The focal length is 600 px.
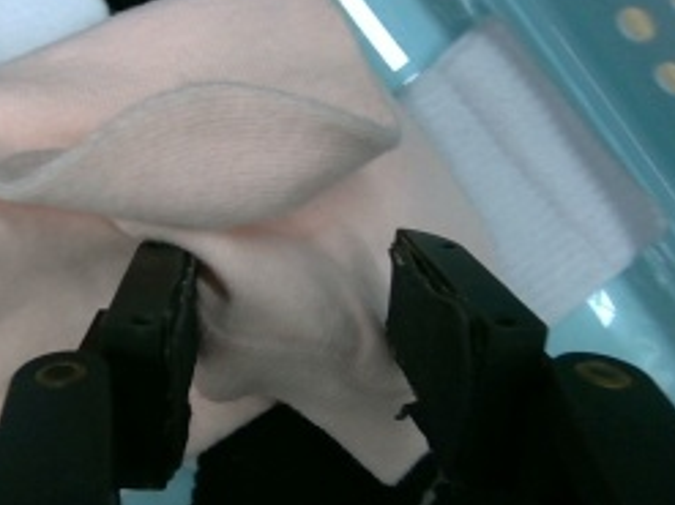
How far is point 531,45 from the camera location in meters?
0.159

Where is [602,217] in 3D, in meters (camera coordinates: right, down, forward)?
(0.065, -0.009, 0.160)

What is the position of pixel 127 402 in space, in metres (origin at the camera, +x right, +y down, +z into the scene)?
(-0.025, 0.018, 0.069)

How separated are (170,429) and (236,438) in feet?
0.199

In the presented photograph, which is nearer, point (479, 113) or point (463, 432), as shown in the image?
point (463, 432)

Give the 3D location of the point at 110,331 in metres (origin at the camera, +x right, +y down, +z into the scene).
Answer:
(-0.027, 0.009, 0.067)

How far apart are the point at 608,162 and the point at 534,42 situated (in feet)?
0.116

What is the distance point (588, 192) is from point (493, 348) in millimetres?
99

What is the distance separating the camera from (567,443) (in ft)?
0.214

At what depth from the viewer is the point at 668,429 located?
0.064 meters

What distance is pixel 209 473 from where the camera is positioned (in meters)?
0.130

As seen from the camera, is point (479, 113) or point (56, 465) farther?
point (479, 113)

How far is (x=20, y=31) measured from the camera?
0.408 feet

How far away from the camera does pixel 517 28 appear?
0.157m

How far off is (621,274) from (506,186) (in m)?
0.041

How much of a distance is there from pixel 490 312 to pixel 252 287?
0.033 metres

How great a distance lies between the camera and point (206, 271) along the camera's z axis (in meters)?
0.090

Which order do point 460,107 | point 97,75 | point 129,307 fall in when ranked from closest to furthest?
point 129,307
point 97,75
point 460,107

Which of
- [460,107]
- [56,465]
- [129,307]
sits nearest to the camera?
[56,465]

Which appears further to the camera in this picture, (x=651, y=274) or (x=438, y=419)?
(x=651, y=274)

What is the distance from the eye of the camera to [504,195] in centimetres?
15.6

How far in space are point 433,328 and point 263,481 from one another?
6.6 cm

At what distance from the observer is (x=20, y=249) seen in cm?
8.2
